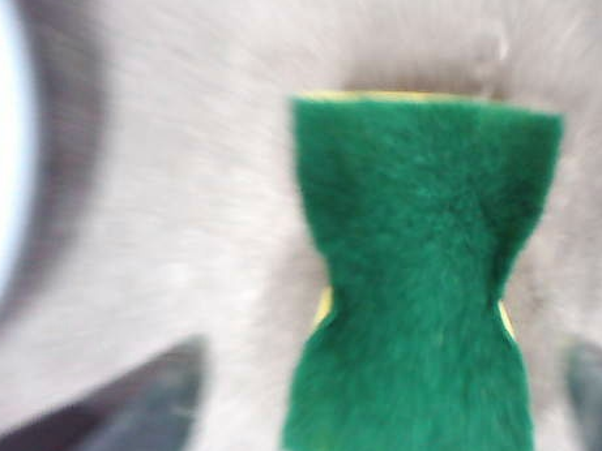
<question>Give the lateral move that would center the gripper on the sponge at <423, 185>. Answer in a sentence.</question>
<answer>Laterally, the sponge at <423, 185> lies away from the gripper tips by 9 mm to the right.</answer>
<question>What is the remaining forward travel for the fingers to reach the sponge at <423, 185>? Answer in a sentence.</question>
<answer>The axial distance from the jaws to the sponge at <423, 185> is 25 mm.</answer>
